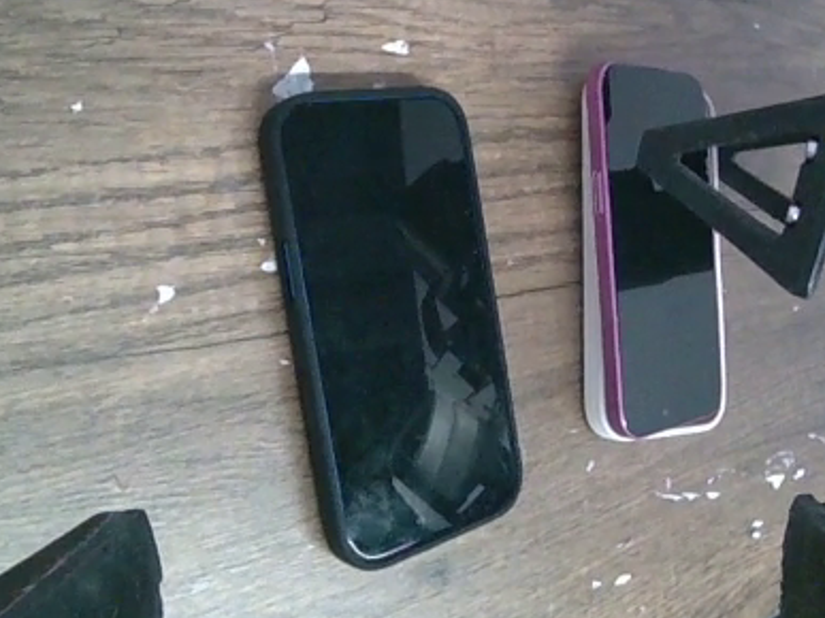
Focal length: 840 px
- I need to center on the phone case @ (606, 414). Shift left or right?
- Right.
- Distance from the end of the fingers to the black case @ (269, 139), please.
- ~18.3 cm.
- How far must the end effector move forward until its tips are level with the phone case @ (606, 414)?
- ~19.7 cm.
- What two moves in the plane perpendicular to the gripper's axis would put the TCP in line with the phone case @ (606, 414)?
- 5.4 cm right / 12.3 cm down.
